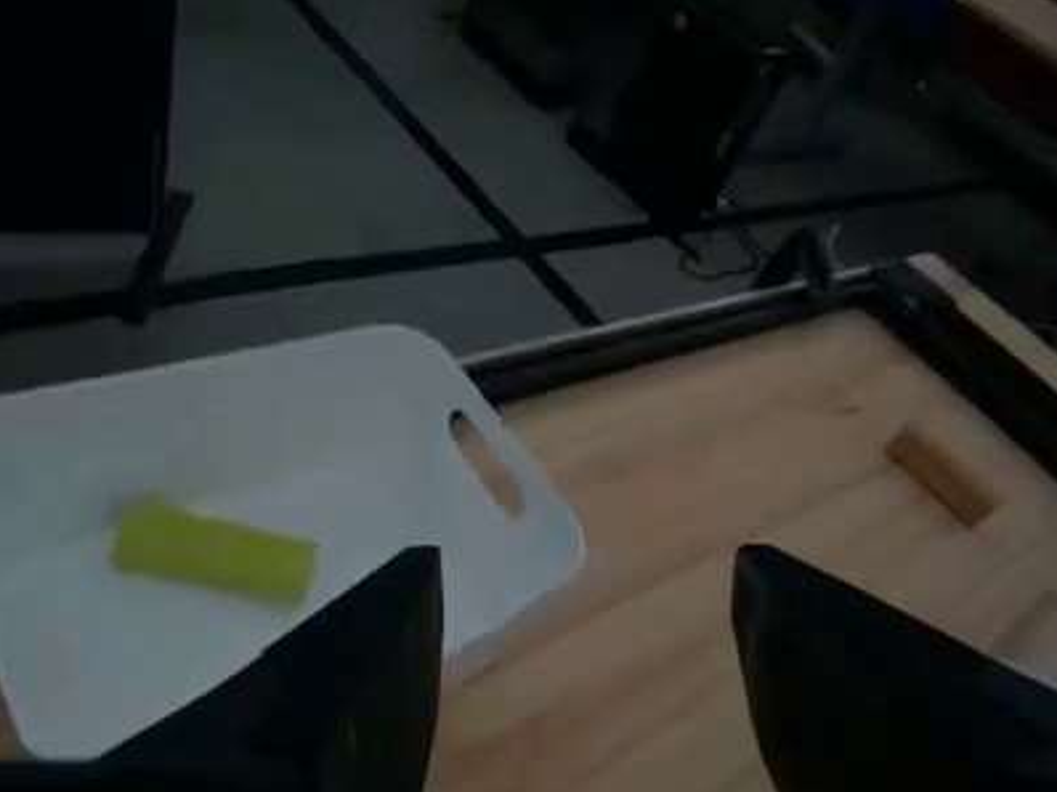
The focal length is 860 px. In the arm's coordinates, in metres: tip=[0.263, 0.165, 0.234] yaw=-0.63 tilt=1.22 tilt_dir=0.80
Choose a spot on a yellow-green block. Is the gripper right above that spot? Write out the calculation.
Yellow-green block: at (176, 546)
Where the gripper would land: below the image
Offset right in the image ~ -0.075 m
Offset up in the image ~ 0.163 m
Image right, in the arm's axes = (cos(yaw), sin(yaw)) = (cos(-0.63), sin(-0.63)) = (0.808, -0.589)
Image up, in the arm's axes = (-sin(yaw), cos(yaw)) = (0.589, 0.808)
Move = offset right * image right + offset up * image up = -0.075 * (0.808, -0.589) + 0.163 * (0.589, 0.808) = (0.035, 0.176) m
Goal = tip + move = (0.263, 0.165) + (0.035, 0.176) = (0.298, 0.341) m
Distance to move = sqrt(0.035**2 + 0.176**2) = 0.179 m
Lined up (within 0.02 m)? 0.179 >= 0.02, so no
